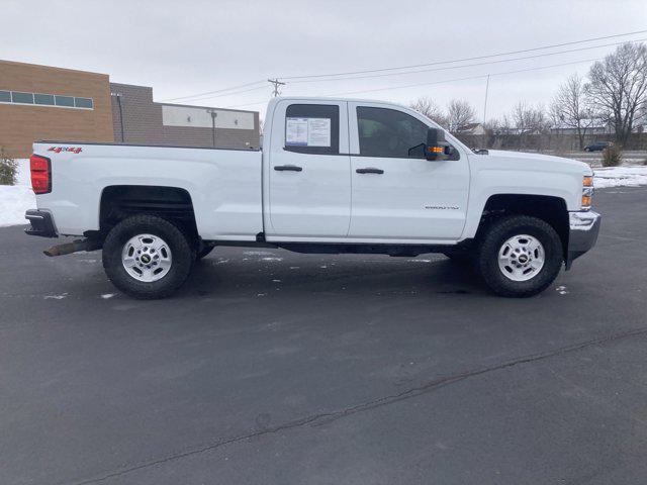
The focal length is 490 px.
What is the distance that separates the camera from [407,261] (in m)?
7.27

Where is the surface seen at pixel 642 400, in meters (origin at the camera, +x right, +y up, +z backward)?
(2.14, -1.06, -3.29)

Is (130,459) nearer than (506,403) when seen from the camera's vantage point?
Yes

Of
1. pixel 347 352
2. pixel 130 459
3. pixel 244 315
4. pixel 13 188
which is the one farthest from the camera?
pixel 13 188

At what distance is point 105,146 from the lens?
4.98m

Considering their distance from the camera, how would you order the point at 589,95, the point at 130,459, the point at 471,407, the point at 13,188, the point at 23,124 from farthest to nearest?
the point at 589,95 → the point at 23,124 → the point at 13,188 → the point at 471,407 → the point at 130,459

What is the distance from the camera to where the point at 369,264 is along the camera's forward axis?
23.2 feet

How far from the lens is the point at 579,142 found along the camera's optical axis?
2891 inches

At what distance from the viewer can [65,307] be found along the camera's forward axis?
200 inches

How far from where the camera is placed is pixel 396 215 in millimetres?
5262

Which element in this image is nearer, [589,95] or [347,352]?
[347,352]

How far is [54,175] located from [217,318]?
7.46 feet

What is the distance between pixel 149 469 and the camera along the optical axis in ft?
8.45

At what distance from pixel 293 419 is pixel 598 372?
2.36 meters

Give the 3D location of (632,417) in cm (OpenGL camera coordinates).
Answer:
(194, -110, -308)

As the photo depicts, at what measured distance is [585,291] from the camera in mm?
5762

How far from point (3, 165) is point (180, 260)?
12.3 m

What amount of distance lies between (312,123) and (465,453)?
3.64 m

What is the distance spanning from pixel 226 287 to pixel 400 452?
355 centimetres

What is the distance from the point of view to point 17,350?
4.02 meters

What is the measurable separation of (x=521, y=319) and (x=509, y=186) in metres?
1.44

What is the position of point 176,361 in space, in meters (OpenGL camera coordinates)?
(-1.16, -0.94, -3.85)

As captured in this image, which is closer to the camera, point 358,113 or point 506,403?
point 506,403
